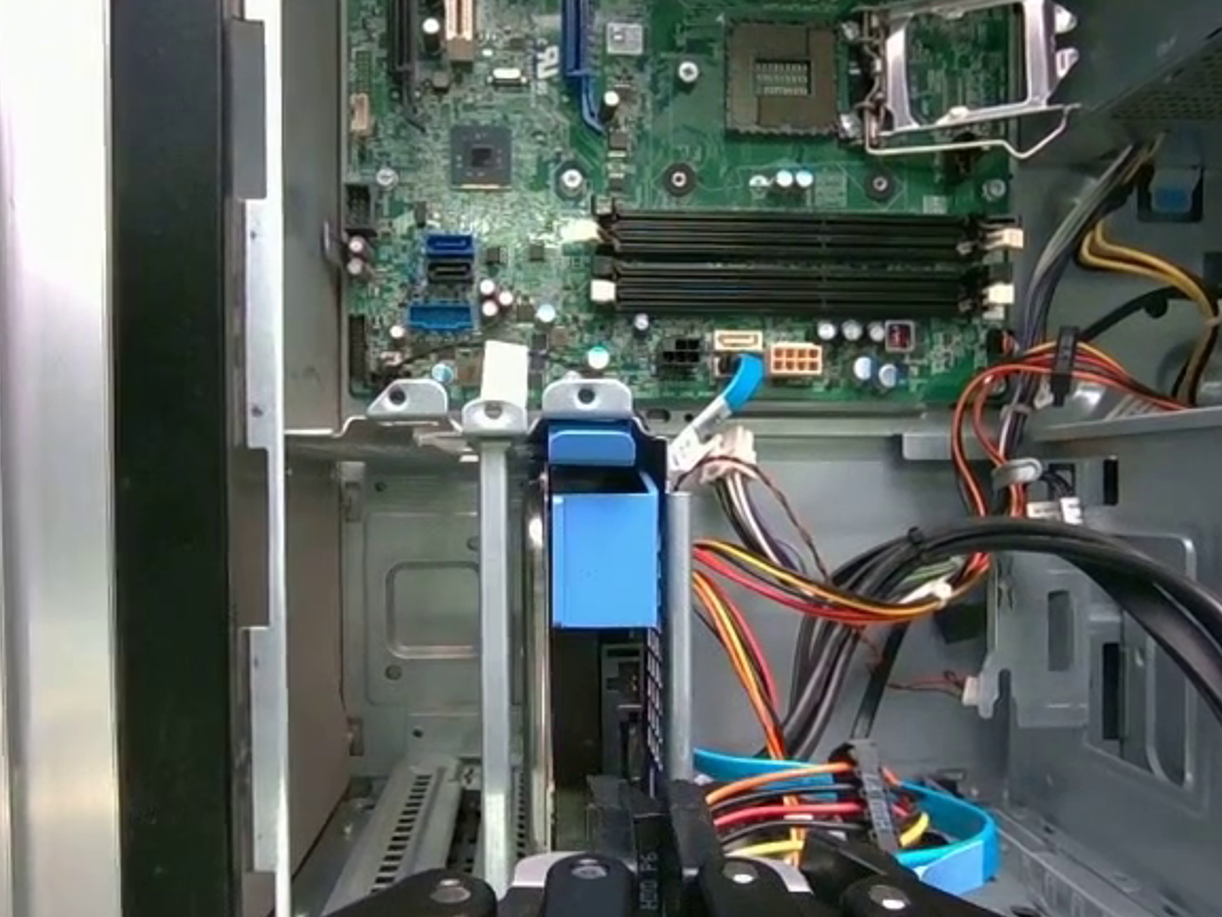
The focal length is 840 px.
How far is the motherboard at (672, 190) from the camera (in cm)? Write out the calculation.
Actual span ≈ 24.7 cm
Endpoints: (346, 190), (1007, 190)
Span in pixels = 1007 - 346 = 661 px
Distance from the camera = focal length × actual span / span in pixels = 840 × 24.7 / 661 = 31.4 cm
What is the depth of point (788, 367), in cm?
30.8
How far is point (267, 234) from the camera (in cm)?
15.3
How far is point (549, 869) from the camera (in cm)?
11.8
